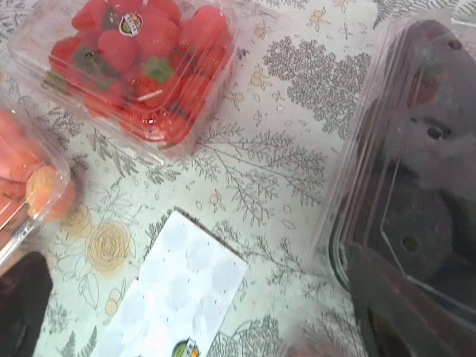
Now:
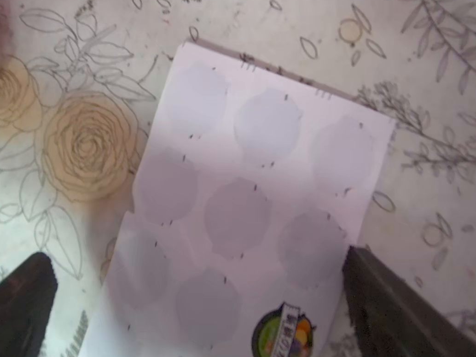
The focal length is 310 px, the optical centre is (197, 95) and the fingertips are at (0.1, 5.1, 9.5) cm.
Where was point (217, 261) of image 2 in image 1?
[166, 310]
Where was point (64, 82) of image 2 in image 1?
[102, 215]
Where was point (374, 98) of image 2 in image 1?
[221, 226]
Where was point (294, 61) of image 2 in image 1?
[193, 211]
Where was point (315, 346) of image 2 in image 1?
out of view
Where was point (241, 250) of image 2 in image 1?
[177, 307]
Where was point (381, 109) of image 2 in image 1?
[224, 232]
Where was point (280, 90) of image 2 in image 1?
[186, 225]
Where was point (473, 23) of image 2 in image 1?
[255, 198]
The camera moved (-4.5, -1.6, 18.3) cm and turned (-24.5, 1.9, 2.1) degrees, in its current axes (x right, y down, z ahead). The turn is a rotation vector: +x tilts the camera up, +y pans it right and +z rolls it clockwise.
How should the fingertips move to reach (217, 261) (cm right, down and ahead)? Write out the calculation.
In image 1: (166, 310)
Lens distortion: small, but non-square pixels can throw off triangulation
Depth ≈ 10.6 cm
Right of the camera ≈ 0.7 cm
Down from the camera ≈ 5.3 cm
From the fingertips = (right, down, depth) - fingertips = (0.7, 5.3, 10.6) - (0.1, 5.1, 9.5) = (0.6, 0.2, 1.1) cm
Between the fingers? maybe
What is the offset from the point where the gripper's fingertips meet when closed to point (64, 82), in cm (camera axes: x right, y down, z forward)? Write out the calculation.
In image 1: (102, 215)
Lens distortion: small
With the camera's turn undone = (102, 215) rotated by (24.5, -1.9, -2.1) degrees = (99, 81)
Disparity in x = 99 - 64 = 35 px
Pixels from centre = 99 - 197 = -98 px
Depth = (focal length · move right - pixels from centre · move ahead) / disparity = (310 · (-4.5) - (-98) · 18.3) / 35 = (-1395 - (-1793.4)) / 35 = 398.4 / 35 = 11.4 cm
Right of the camera = (x - centre x) · depth / focal length = (64 - 197) · 11.4 / 310 = -4.9 cm
Down from the camera = (y - centre y) · depth / focal length = (82 - 95) · 11.4 / 310 = -0.5 cm
From the fingertips = (right, down, depth) - fingertips = (-4.9, -0.5, 11.4) - (0.1, 5.1, 9.5) = (-5.0, -5.6, 1.9) cm
Between the fingers? no
